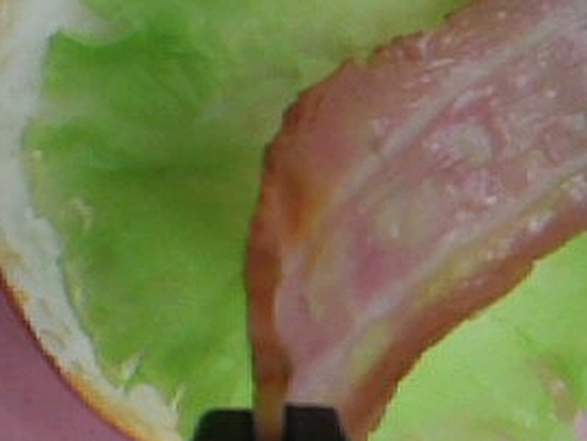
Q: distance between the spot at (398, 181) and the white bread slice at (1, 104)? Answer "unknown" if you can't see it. ~6.3 cm.
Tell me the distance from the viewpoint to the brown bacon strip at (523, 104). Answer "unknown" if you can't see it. ~14.6 cm.
